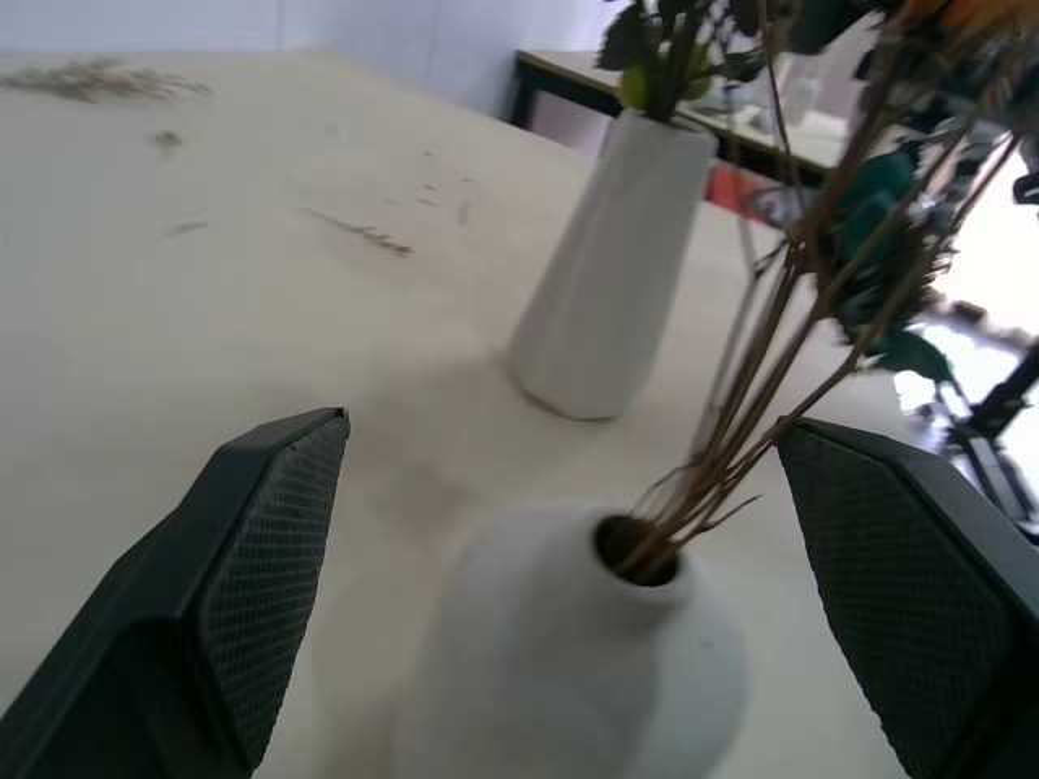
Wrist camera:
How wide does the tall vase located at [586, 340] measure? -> About 0.06 m, judging by the image.
